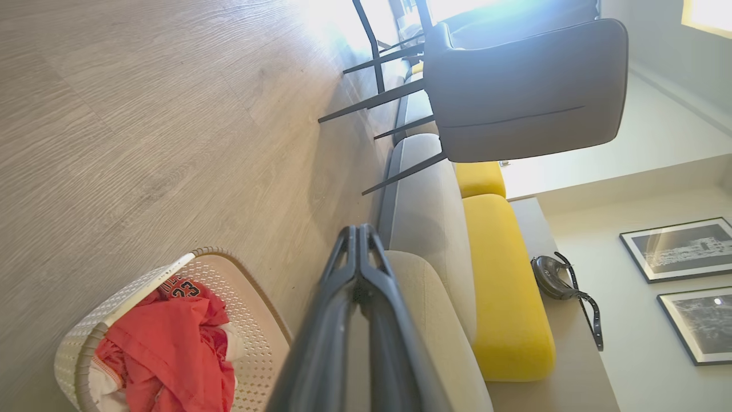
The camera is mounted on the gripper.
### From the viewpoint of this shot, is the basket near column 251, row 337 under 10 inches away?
No

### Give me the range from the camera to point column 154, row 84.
About 20.4 inches

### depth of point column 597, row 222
About 94.1 inches

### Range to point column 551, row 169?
About 98.9 inches

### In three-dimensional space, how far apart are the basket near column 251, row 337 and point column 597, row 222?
About 116.1 inches

